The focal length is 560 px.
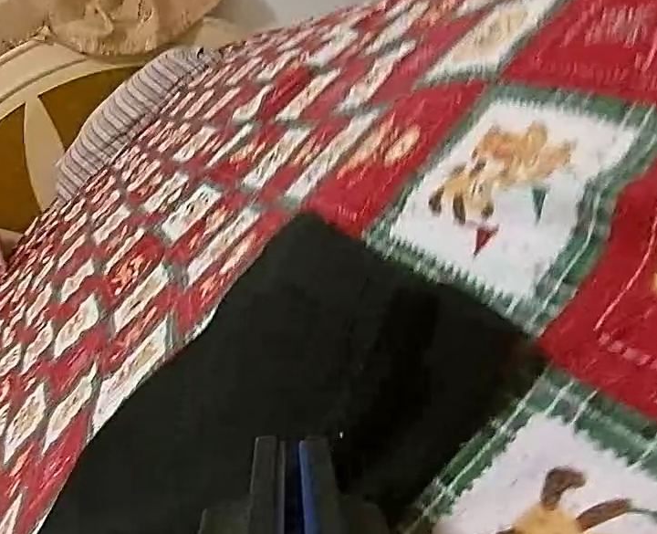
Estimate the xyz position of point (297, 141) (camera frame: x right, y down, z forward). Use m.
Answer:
(-0.028, -0.119, 0.525)

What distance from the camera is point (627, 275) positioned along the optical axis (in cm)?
12.9

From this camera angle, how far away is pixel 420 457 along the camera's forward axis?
0.132m

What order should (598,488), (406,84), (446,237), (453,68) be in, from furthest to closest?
1. (406,84)
2. (453,68)
3. (446,237)
4. (598,488)

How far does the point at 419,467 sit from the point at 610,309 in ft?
0.203

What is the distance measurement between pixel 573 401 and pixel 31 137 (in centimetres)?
195.7

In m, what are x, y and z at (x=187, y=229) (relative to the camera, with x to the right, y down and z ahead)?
(-0.148, -0.040, 0.582)

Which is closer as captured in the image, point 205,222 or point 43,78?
point 205,222

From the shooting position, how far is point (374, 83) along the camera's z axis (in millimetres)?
447

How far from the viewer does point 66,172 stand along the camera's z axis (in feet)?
4.976

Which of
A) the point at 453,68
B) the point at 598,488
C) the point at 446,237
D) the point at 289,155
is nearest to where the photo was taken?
the point at 598,488

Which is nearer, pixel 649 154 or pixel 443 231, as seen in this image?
pixel 649 154

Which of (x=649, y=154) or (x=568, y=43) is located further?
(x=568, y=43)

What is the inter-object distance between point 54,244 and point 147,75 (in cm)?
63.8

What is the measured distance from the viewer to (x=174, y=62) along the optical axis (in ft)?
4.936

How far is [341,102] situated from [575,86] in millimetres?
334

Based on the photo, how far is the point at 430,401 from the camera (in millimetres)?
136

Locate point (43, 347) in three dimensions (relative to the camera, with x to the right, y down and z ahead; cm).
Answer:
(-37.1, 10.2, 66.1)

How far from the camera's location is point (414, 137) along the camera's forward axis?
0.246 m

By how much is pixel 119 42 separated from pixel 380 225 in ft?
5.934

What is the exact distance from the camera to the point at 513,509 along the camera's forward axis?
0.369 feet

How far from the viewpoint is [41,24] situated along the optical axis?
163.7 cm

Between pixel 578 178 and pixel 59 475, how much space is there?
33.1 cm
